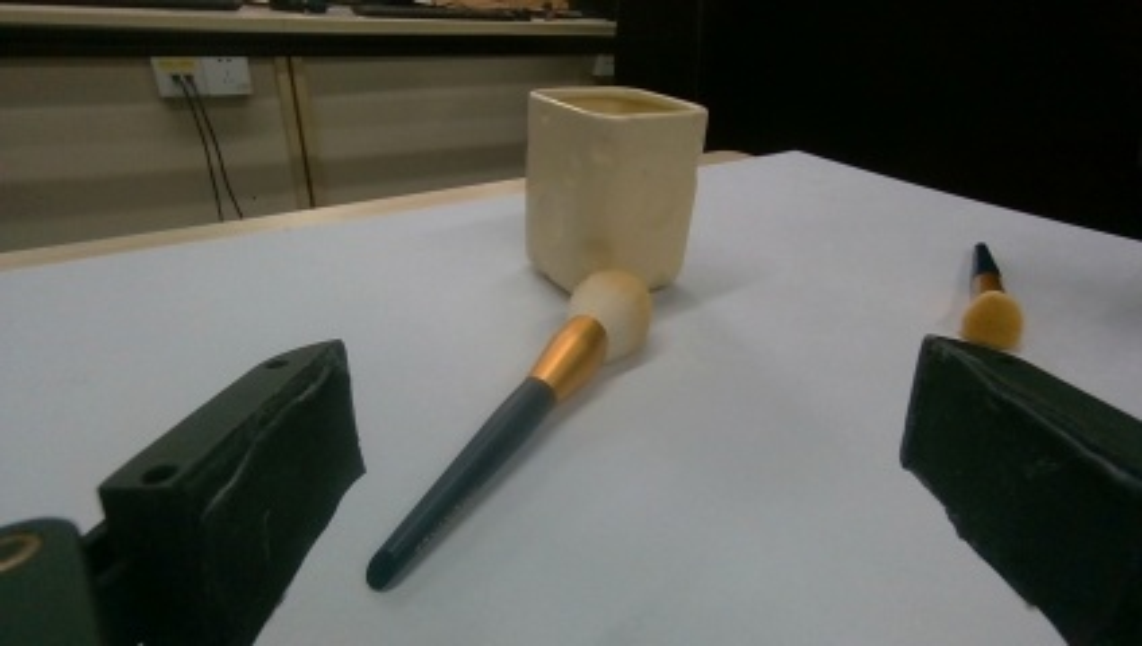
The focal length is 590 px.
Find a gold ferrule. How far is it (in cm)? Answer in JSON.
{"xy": [572, 356], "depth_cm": 25.6}
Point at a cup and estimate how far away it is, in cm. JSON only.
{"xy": [615, 138], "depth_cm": 29.0}
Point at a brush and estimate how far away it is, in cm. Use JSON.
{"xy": [601, 335], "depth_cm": 27.2}
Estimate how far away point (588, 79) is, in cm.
185.4
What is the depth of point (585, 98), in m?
0.356
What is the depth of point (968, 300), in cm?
38.5
